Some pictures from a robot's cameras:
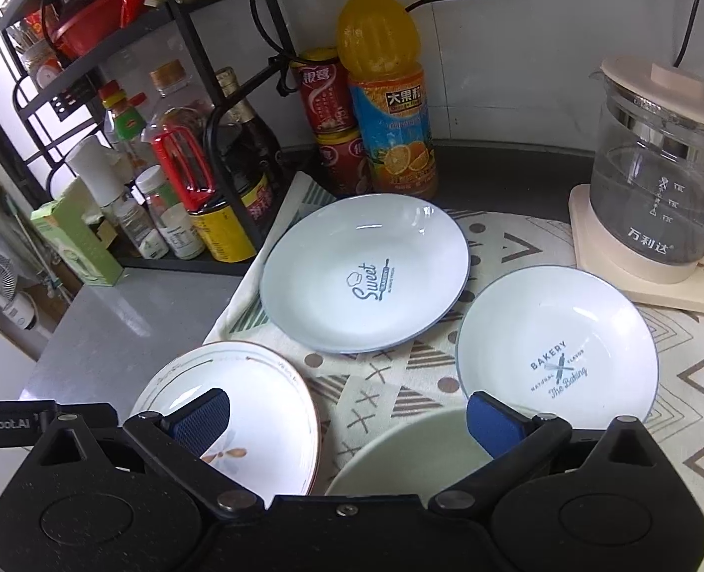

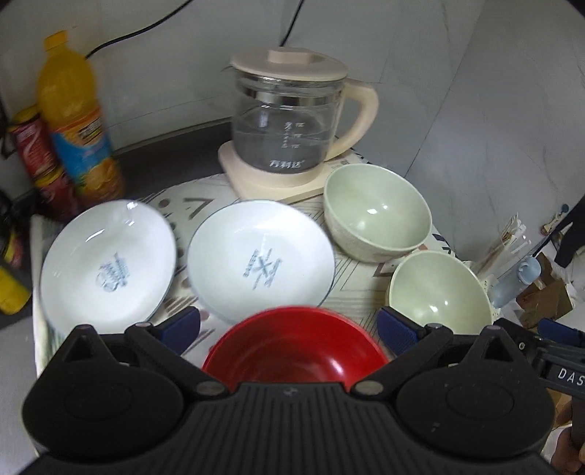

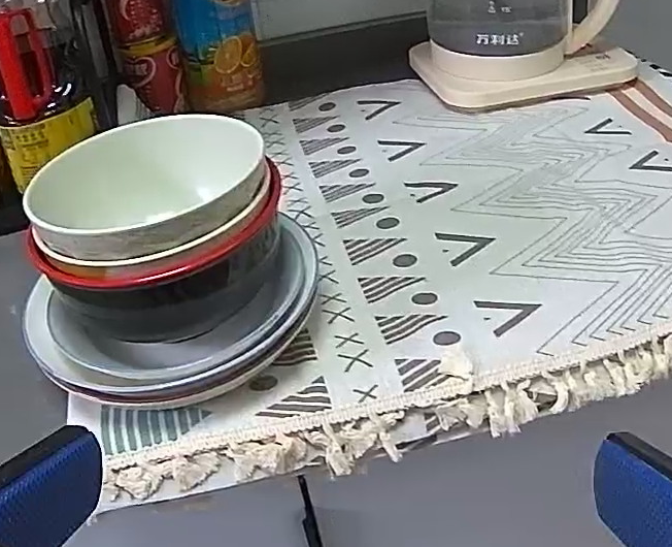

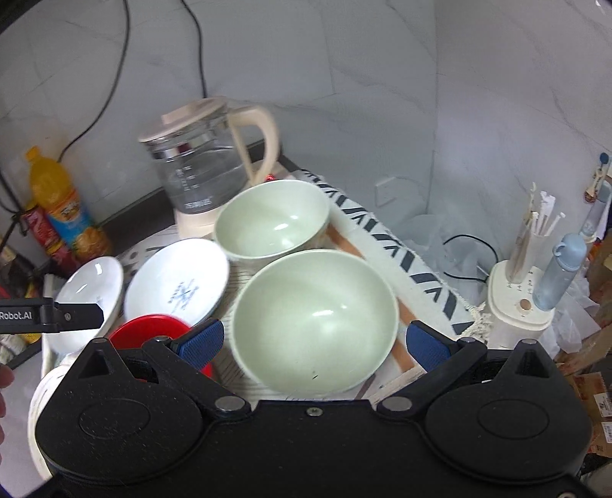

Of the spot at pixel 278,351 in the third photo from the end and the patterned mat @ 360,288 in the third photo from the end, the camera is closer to the spot at pixel 278,351 in the third photo from the end.
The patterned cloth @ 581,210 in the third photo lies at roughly 591mm from the camera.
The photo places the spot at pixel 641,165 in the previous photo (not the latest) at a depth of 635mm.
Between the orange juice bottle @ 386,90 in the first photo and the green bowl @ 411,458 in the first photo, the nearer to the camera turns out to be the green bowl.
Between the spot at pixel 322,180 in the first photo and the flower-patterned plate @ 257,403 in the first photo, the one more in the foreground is the flower-patterned plate @ 257,403 in the first photo.
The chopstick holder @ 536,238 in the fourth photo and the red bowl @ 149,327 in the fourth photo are 684mm apart.
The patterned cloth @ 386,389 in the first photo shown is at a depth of 298mm.
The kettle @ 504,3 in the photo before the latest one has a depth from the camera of 689mm.
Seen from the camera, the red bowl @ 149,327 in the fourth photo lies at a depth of 267mm.
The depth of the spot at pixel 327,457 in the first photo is 268mm.
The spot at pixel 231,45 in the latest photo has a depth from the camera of 427mm.
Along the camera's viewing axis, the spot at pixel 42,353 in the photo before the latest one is 464mm out.
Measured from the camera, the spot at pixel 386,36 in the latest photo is 557mm away.
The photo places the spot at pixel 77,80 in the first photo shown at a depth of 432mm.
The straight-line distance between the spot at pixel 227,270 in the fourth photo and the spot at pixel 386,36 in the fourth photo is 678mm.
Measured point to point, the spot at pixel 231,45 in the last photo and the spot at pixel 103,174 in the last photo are 361mm apart.
